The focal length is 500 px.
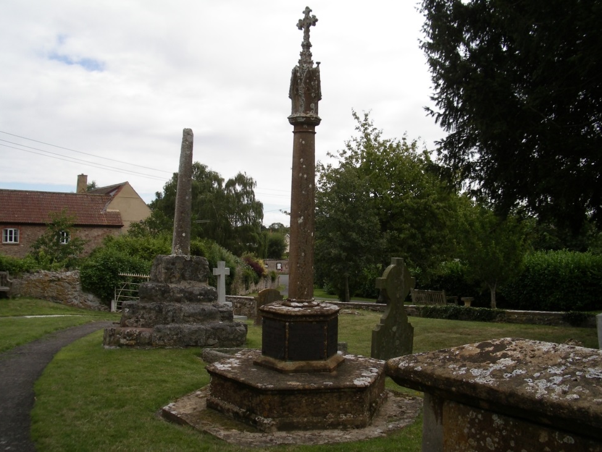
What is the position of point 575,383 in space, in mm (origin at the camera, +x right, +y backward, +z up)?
(985, -1805, -564)

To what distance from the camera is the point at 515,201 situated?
12277 mm

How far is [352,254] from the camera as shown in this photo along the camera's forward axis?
27221 millimetres

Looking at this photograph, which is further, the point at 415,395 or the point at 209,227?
the point at 209,227

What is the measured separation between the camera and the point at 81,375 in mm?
8451

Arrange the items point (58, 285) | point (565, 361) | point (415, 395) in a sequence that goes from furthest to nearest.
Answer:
point (58, 285)
point (415, 395)
point (565, 361)

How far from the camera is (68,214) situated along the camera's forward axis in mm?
34708

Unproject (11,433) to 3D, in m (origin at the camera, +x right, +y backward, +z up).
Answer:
(-3.35, -5.81, -2.39)

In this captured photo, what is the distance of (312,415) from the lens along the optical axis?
20.2ft

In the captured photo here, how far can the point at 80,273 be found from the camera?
23.8m

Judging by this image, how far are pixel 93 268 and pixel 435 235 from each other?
18.4 meters

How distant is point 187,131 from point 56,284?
13.9 metres

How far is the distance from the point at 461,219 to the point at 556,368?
839 inches

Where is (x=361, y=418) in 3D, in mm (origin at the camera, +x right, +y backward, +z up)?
(754, -6262, -2395)

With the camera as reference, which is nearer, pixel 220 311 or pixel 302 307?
pixel 302 307

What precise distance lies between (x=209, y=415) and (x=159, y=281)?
21.7 feet

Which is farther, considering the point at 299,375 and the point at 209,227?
the point at 209,227

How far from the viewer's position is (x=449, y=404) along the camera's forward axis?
2.27 meters

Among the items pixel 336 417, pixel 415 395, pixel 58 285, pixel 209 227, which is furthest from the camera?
pixel 209 227

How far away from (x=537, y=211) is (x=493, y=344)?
10957 millimetres

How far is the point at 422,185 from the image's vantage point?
30.3 m

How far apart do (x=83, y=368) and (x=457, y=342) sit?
899 cm

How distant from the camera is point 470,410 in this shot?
2149mm
